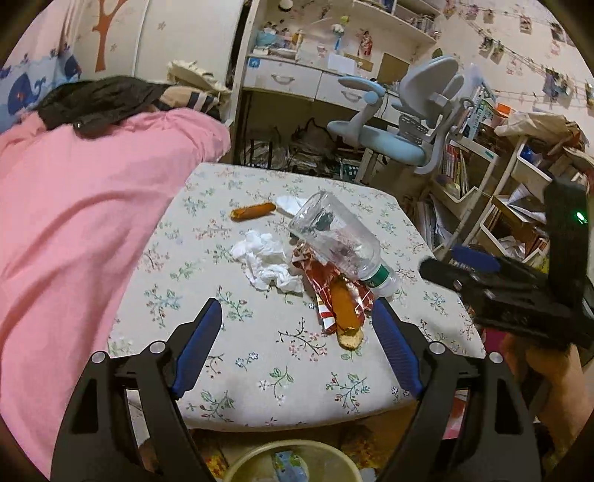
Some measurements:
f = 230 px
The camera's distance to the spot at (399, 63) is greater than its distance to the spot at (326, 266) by 40.0 inches.
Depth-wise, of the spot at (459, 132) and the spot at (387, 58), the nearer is the spot at (459, 132).
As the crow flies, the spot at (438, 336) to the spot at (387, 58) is 77.6 inches.
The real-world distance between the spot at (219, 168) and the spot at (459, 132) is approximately 39.8 inches.
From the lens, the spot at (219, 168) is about 18.8 inches away.
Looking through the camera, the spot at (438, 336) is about 9.8 inches away.
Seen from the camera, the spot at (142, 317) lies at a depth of 7.3 inches.
